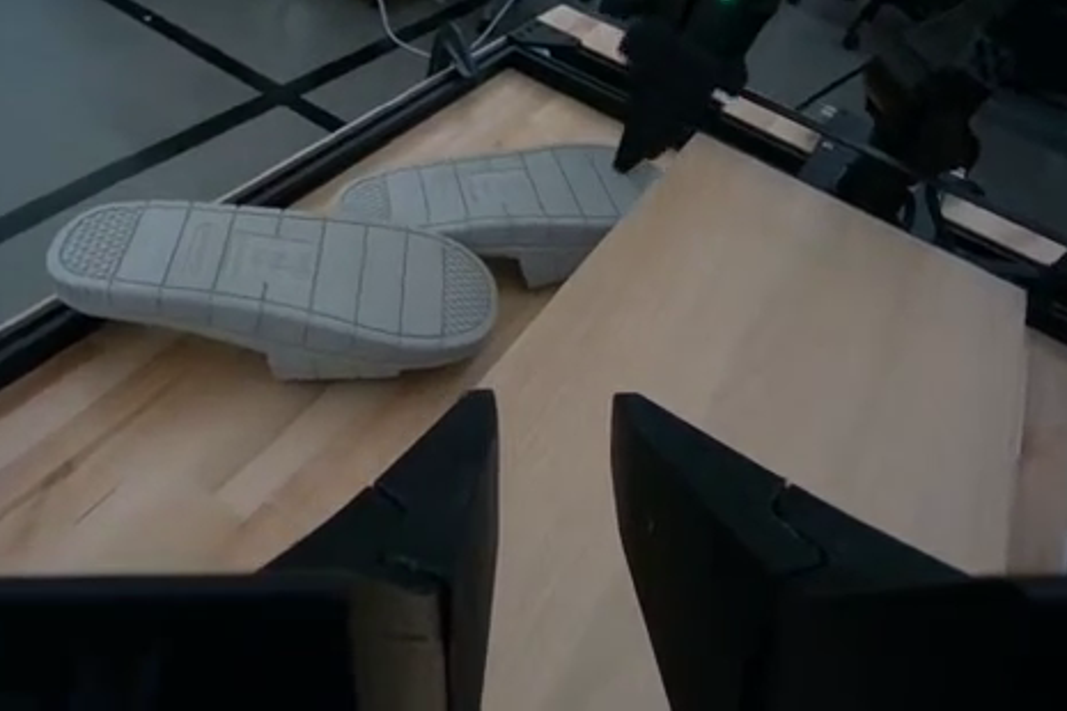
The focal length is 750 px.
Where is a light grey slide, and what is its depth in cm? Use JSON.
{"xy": [352, 297], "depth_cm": 42.5}
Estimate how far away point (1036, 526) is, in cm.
48.0
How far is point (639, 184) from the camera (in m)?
0.527
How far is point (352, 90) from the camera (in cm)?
239.4
